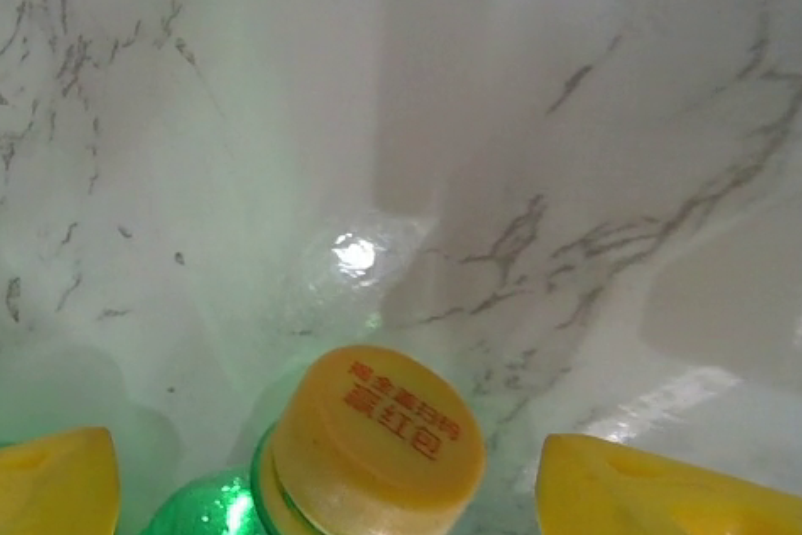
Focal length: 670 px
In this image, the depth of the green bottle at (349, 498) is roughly 9 centimetres.
